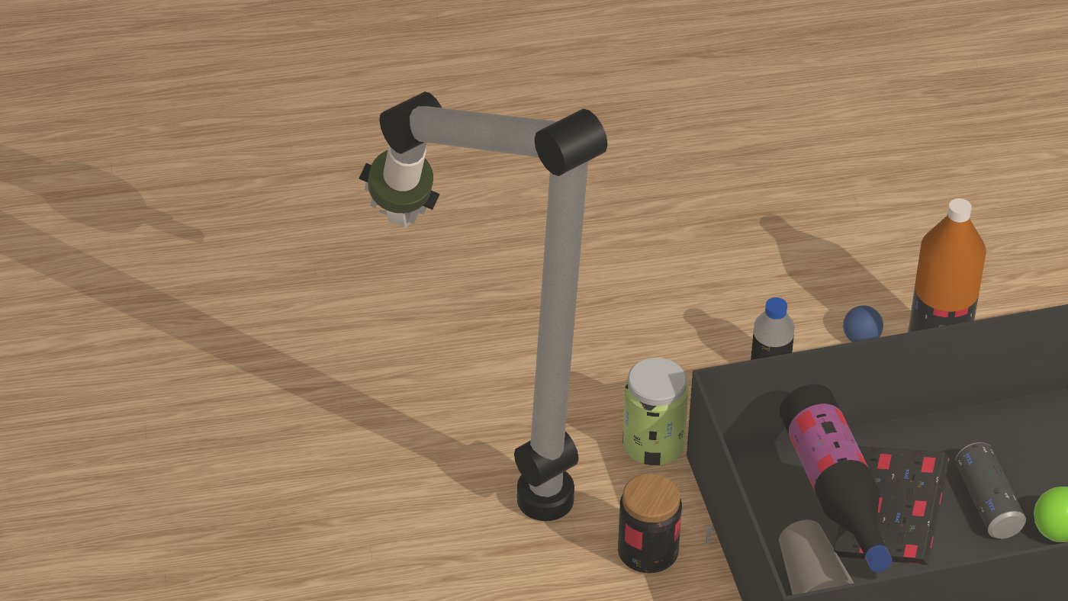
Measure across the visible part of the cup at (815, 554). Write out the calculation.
True size ~ 6.5 cm
Endpoints: (784, 562), (833, 550)
Size in pixels = sqrt((833 - 784)**2 + (562 - 550)**2) = 50 px
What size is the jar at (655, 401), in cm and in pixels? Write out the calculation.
True size ~ 15.0 cm
Endpoints: (652, 465), (658, 358)
Size in pixels = sqrt((658 - 652)**2 + (465 - 358)**2) = 107 px
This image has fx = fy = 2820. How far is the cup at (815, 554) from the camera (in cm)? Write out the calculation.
Distance from the camera = focal length * true size / size in pixels = 2820 * 6.5 / 50 = 366.6 cm
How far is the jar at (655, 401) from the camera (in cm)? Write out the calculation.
Distance from the camera = focal length * true size / size in pixels = 2820 * 15.0 / 107 = 395.3 cm
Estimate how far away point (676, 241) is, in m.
4.154
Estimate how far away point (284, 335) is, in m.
4.010
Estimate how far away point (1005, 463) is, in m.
3.848
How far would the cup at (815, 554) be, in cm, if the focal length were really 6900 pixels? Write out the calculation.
Distance from the camera = focal length * true size / size in pixels = 6900 * 6.5 / 50 = 897.0 cm
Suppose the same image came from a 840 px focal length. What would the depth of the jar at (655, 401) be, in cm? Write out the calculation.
Distance from the camera = focal length * true size / size in pixels = 840 * 15.0 / 107 = 117.8 cm
